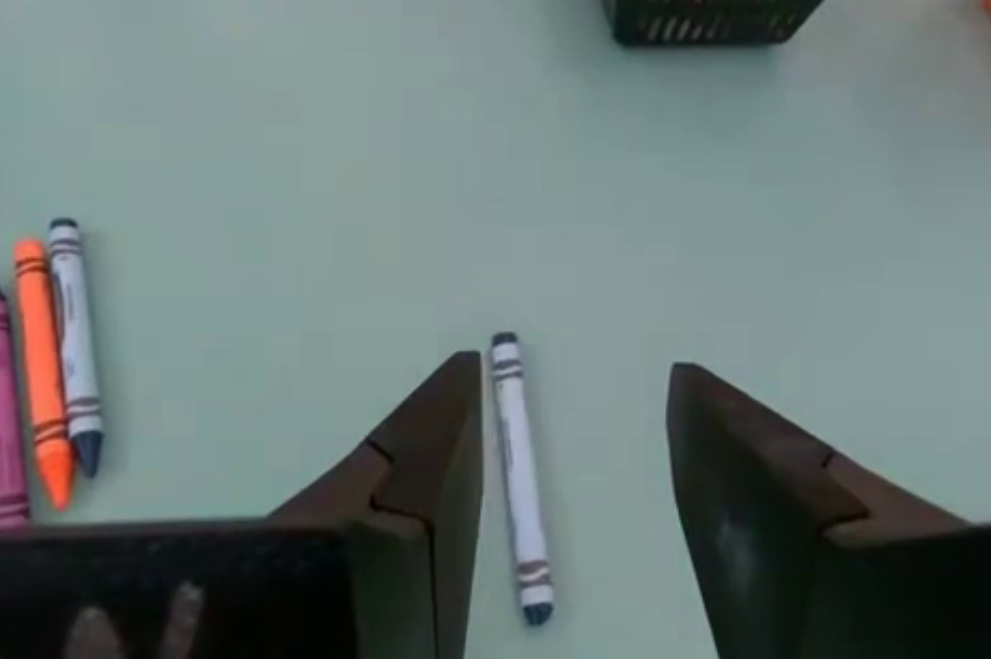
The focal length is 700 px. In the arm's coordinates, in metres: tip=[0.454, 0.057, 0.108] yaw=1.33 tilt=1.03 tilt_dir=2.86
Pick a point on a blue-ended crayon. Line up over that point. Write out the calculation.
Blue-ended crayon: at (511, 457)
Going straight down, the gripper lands at: (533, 556)
Error right in the picture ≈ -0.006 m
Error up in the picture ≈ 0.027 m
Picture right, in the arm's axes = (cos(yaw), sin(yaw)) = (cos(1.33), sin(1.33)) = (0.238, 0.971)
Picture up, in the arm's axes = (-sin(yaw), cos(yaw)) = (-0.971, 0.238)
Move = error right × picture right + error up × picture up = -0.006 × (0.238, 0.971) + 0.027 × (-0.971, 0.238) = (-0.028, 0.001) m
New position = tip + move = (0.454, 0.057) + (-0.028, 0.001) = (0.426, 0.058) m
Length of the move = √((-0.028)² + 0.001²) = 0.028 m
Lined up before the move (within 0.02 m)? 0.028 ≥ 0.02, so no
